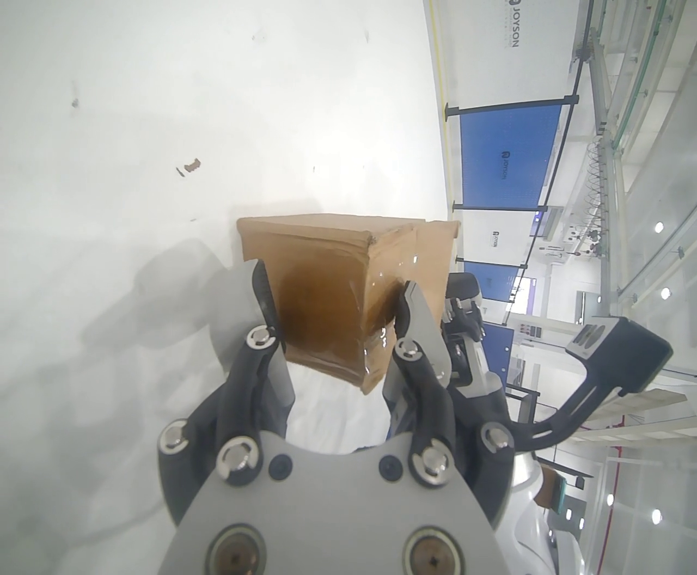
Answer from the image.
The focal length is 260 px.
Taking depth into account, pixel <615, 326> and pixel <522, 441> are 9.5 centimetres apart.
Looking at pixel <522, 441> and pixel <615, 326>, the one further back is pixel <522, 441>.
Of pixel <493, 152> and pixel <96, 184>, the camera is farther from pixel <493, 152>.
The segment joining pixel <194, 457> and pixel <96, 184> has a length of 9.7 centimetres.
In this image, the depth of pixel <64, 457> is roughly 8.9 centimetres.
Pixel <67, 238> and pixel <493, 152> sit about 374.3 centimetres from each other.
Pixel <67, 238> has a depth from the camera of 8.3 centimetres.
